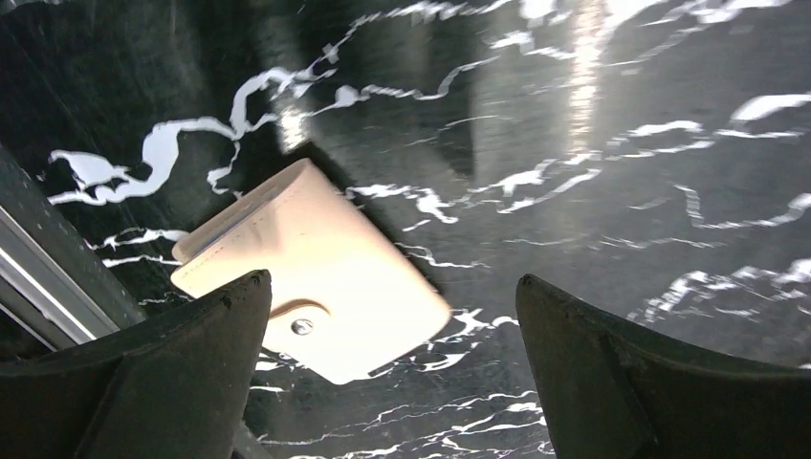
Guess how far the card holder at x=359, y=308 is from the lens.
18.5 centimeters
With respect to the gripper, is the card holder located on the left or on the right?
left
